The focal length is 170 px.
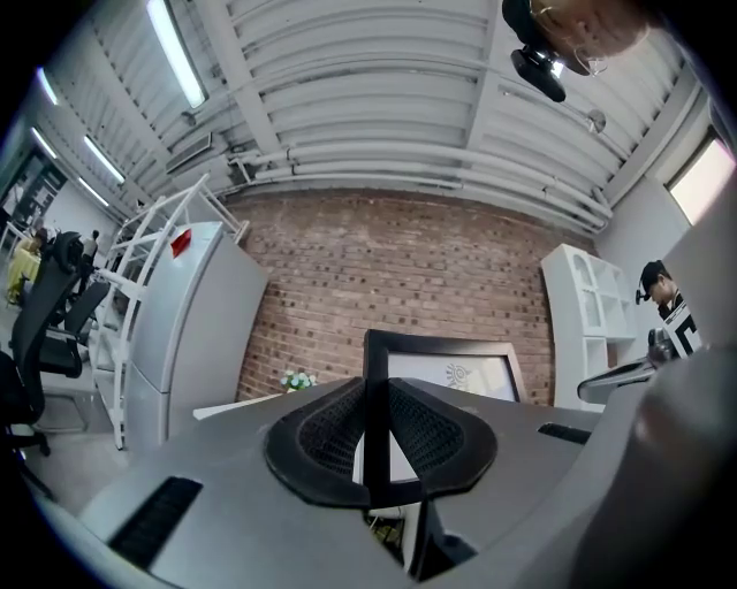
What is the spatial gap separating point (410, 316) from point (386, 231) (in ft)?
2.18

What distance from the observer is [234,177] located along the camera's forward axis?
1.38 meters

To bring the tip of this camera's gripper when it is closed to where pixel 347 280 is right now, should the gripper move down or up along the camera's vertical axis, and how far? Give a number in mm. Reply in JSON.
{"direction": "up", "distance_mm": 145}

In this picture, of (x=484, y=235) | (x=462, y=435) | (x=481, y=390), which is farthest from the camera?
(x=484, y=235)

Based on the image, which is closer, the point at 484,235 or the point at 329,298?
the point at 329,298

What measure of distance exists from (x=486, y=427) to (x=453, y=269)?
1.22 meters

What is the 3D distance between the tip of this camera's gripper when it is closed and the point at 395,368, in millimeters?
9

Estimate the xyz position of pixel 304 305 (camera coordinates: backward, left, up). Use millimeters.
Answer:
(-1108, 454, -77)

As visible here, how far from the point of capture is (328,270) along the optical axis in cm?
118.5

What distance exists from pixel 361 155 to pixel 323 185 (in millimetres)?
500

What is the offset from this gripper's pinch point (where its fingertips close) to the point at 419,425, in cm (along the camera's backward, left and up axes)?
(3.6, -1.5, -1.3)

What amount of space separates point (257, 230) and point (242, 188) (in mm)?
747

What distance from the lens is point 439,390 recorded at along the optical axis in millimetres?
84

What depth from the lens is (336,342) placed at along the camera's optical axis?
101.7 cm

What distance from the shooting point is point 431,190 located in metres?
1.41

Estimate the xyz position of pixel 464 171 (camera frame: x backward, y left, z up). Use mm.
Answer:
(-1119, -720, 963)

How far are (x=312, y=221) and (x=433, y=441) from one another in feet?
5.11

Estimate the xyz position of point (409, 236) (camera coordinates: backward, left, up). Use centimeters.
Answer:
(-124.8, -26.8, 42.8)

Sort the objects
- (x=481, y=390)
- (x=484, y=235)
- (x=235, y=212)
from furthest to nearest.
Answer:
(x=235, y=212) > (x=484, y=235) > (x=481, y=390)

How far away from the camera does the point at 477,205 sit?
1.34m

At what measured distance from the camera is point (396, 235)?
4.123 ft

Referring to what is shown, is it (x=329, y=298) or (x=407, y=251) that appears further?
(x=407, y=251)

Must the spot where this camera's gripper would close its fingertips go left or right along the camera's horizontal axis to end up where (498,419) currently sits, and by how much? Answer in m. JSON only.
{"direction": "right", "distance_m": 0.041}

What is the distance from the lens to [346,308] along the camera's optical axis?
42.75 inches

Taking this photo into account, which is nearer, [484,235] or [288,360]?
[288,360]

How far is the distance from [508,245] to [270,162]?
7.252 feet

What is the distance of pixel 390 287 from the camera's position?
1119mm
